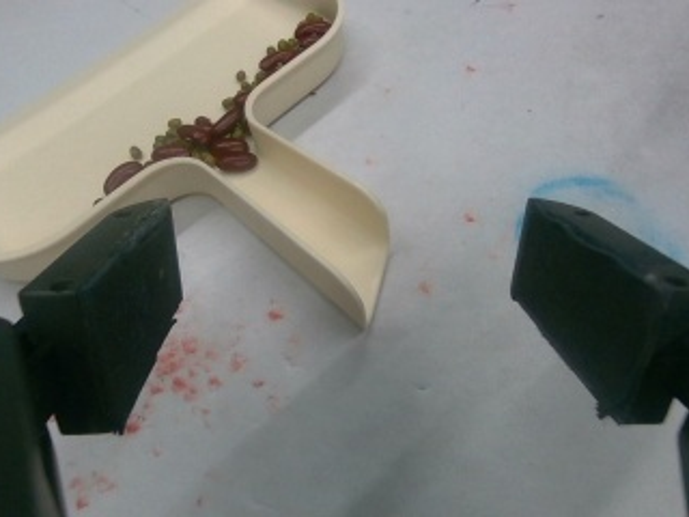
point column 683, row 203 distance from viewpoint:
15 centimetres
camera-to-point column 26, row 162 distance:
19 centimetres
farther object (point column 442, row 487 | point column 102, row 362):
Point column 442, row 487
point column 472, row 474 depth estimate:
12 centimetres
lens-to-point column 352, row 42 distance:
21 centimetres
point column 636, row 444 depth (from camera):
12 centimetres
point column 26, row 162 / point column 472, row 474 distance:
20 centimetres
